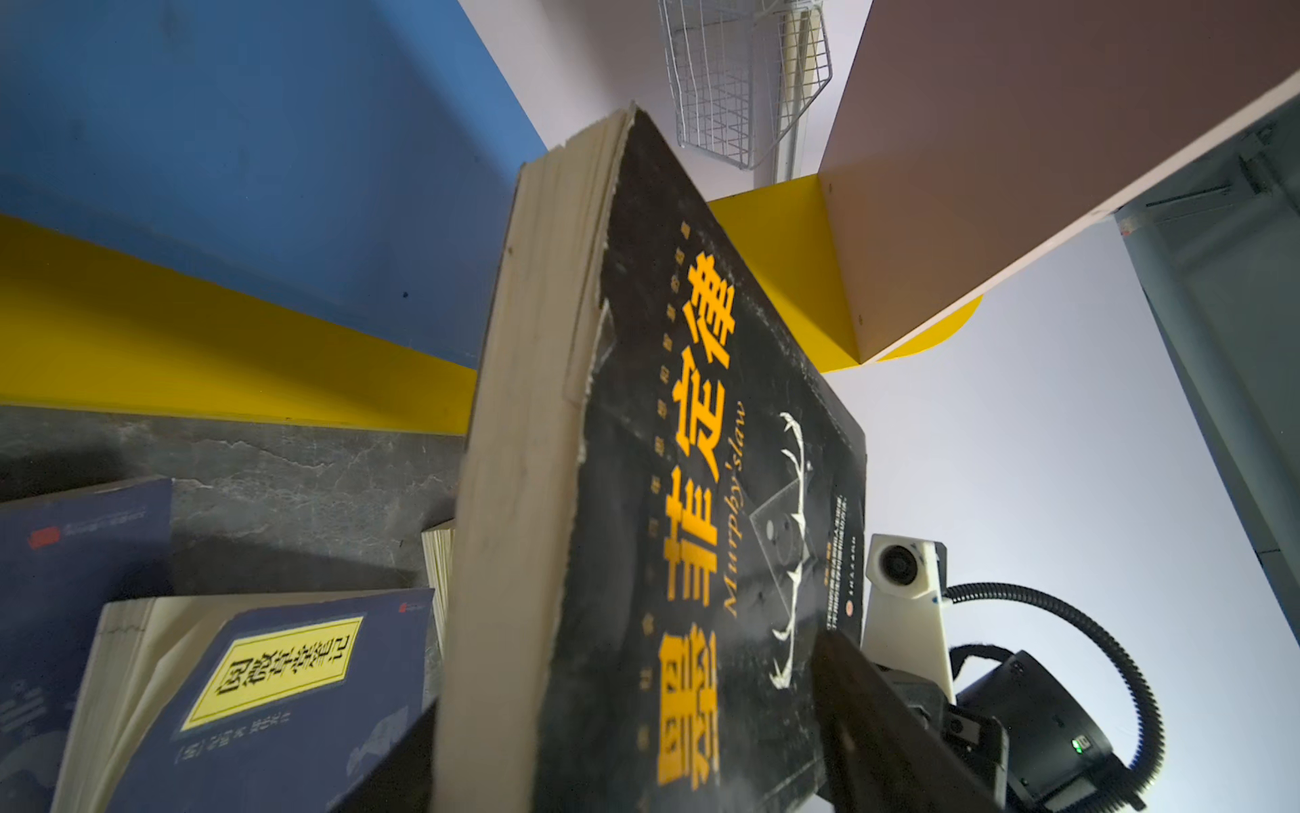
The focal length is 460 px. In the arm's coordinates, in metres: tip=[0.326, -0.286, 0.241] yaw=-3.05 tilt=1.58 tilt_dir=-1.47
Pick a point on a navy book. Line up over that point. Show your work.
Navy book: at (250, 701)
Spot straight below the gripper: (654, 664)
Offset right in the image ≈ 0.063 m, after correcting for the viewing angle (in raw pixels, the point is left of the landing spot)
Offset up in the image ≈ 0.063 m, after correcting for the viewing angle (in raw pixels, the point is below the landing spot)
Image right, in the arm's axes = (cos(yaw), sin(yaw)) = (cos(-3.05), sin(-3.05)) = (-0.996, -0.091)
Image up, in the arm's axes = (-sin(yaw), cos(yaw)) = (0.091, -0.996)
Move = offset right × image right + offset up × image up = 0.063 × (-0.996, -0.091) + 0.063 × (0.091, -0.996) = (-0.057, -0.068) m
New position = tip + move = (0.326, -0.286) + (-0.057, -0.068) = (0.269, -0.354) m
Distance to move = √((-0.057)² + (-0.068)²) = 0.089 m
Lined up already (within 0.02 m)? 0.089 ≥ 0.02, so no
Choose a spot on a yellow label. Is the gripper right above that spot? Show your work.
Yellow label: at (277, 664)
Spot straight below the gripper: (654, 664)
Offset right in the image ≈ 0.060 m, after correcting for the viewing angle (in raw pixels, the point is left of the landing spot)
Offset up in the image ≈ 0.077 m
Image right, in the arm's axes = (cos(yaw), sin(yaw)) = (cos(-3.05), sin(-3.05)) = (-0.996, -0.091)
Image up, in the arm's axes = (-sin(yaw), cos(yaw)) = (0.091, -0.996)
Move = offset right × image right + offset up × image up = 0.060 × (-0.996, -0.091) + 0.077 × (0.091, -0.996) = (-0.053, -0.082) m
New position = tip + move = (0.326, -0.286) + (-0.053, -0.082) = (0.273, -0.368) m
Distance to move = √((-0.053)² + (-0.082)²) = 0.098 m
Lined up (within 0.02 m)? 0.098 ≥ 0.02, so no
